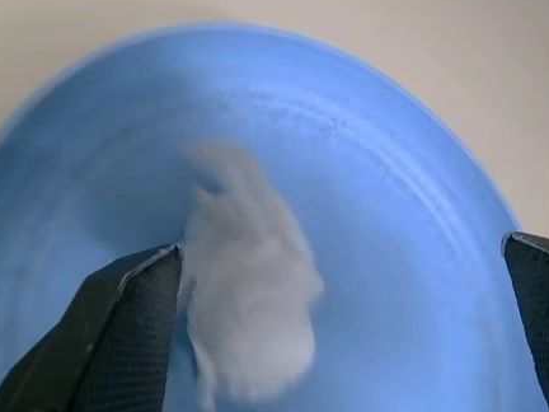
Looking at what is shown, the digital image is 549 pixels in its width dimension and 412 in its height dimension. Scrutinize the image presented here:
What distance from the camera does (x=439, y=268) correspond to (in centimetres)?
20.3

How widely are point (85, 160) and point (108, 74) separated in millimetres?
25

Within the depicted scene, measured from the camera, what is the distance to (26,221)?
0.130 metres

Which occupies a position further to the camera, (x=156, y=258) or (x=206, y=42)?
(x=206, y=42)

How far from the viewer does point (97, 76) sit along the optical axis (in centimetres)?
14.0

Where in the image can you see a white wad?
[256,289]

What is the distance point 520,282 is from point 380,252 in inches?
3.91

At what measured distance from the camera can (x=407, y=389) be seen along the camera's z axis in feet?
0.555

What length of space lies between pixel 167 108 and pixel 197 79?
0.048 ft

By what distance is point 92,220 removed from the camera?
0.143m

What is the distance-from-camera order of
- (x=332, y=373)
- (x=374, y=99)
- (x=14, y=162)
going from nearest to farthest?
(x=14, y=162), (x=332, y=373), (x=374, y=99)

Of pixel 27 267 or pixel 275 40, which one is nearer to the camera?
pixel 27 267

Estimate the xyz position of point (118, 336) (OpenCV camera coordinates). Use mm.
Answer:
(-21, 18, 69)

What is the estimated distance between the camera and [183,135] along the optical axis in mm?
167

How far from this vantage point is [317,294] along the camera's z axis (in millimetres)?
168

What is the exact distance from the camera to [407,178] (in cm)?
21.0

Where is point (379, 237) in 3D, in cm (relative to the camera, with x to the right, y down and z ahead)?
(4.2, 1.2, 19.8)

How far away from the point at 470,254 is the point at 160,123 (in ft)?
0.444
